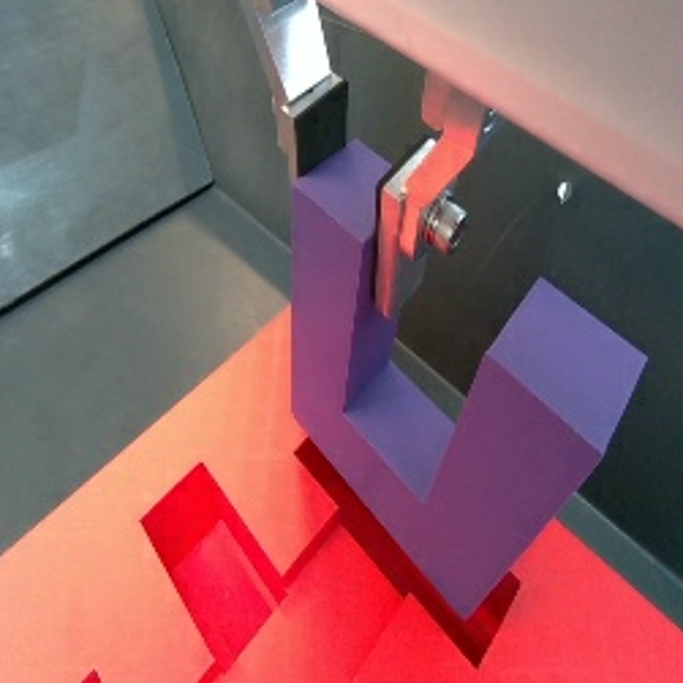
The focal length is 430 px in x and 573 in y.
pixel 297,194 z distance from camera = 138 millimeters
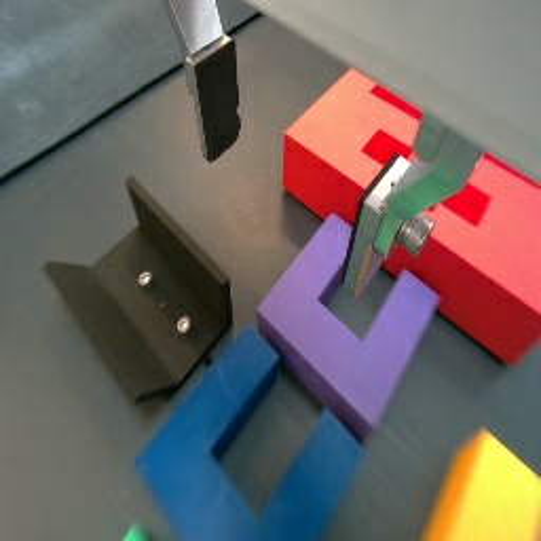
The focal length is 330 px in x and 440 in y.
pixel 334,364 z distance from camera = 224 millimeters
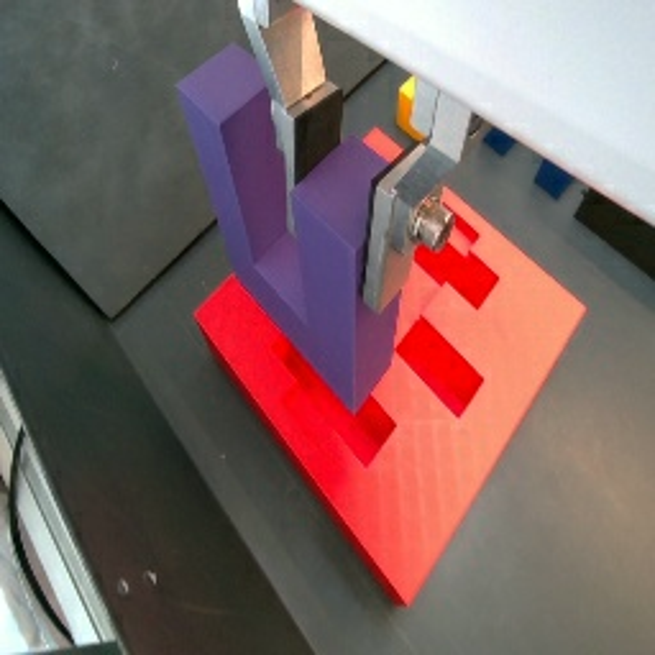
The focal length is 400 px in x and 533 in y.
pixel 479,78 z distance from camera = 71 millimeters
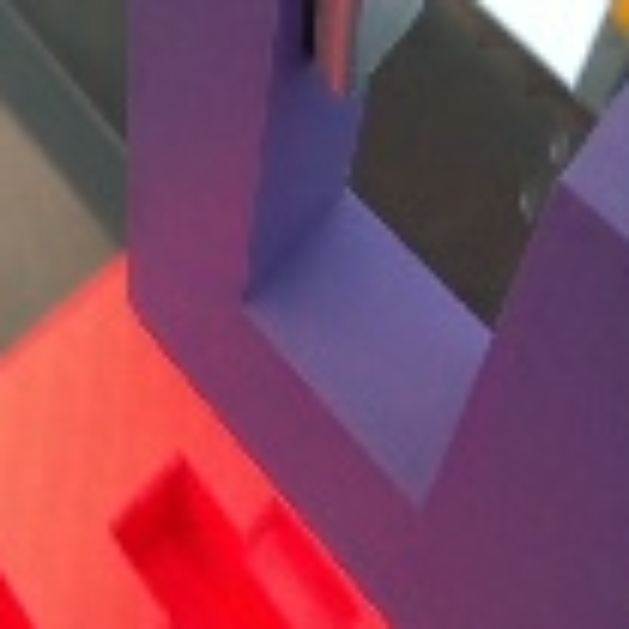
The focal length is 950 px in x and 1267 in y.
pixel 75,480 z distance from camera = 327 millimeters
